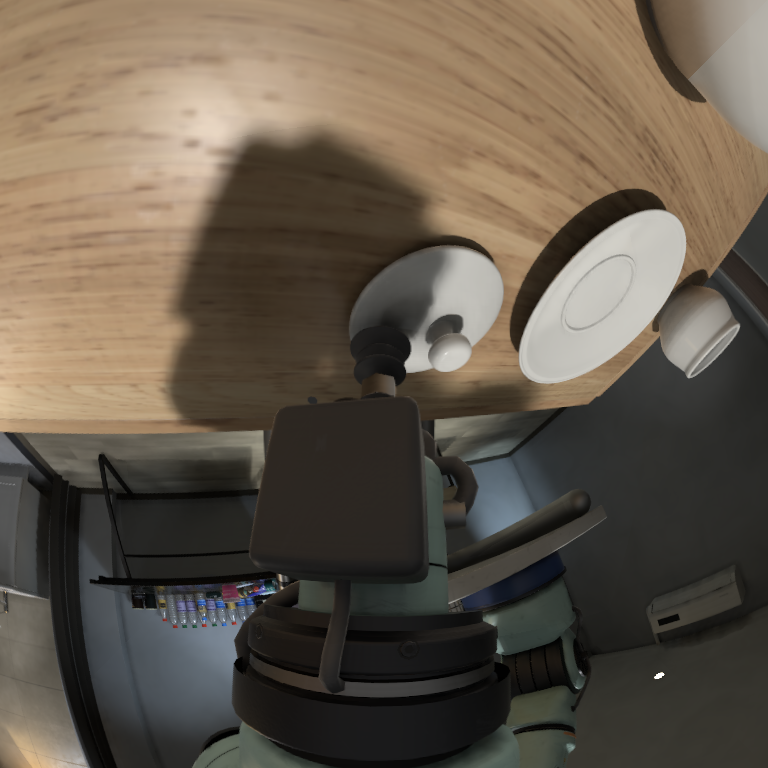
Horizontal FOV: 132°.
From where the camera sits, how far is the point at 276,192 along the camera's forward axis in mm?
94

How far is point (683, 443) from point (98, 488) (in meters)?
4.268

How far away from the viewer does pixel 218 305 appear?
0.400 feet

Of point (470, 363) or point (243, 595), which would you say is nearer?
point (470, 363)

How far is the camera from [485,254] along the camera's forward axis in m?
0.141

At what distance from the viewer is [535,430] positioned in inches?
122.53

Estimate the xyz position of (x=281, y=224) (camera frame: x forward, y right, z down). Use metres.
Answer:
(0.104, -0.036, -0.056)

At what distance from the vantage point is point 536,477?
3083 mm

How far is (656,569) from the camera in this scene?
1769 millimetres

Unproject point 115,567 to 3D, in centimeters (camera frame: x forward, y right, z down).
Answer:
(146.9, -179.1, 122.4)

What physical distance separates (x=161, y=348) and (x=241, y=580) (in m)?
1.692

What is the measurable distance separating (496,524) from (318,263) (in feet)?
10.520

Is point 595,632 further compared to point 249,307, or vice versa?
point 595,632

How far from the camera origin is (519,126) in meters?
0.092

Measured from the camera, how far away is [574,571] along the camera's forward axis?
8.260 ft

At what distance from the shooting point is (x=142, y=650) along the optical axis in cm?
122.4

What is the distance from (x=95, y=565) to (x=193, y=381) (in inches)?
97.30

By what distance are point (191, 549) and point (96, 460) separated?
2.878 feet

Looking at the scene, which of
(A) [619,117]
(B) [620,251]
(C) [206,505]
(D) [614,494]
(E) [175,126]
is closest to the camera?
(E) [175,126]

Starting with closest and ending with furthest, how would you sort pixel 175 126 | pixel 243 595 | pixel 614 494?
pixel 175 126 → pixel 243 595 → pixel 614 494

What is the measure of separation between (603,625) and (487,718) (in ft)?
11.983

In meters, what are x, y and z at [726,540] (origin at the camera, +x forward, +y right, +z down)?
(1.278, 2.462, 1.125)
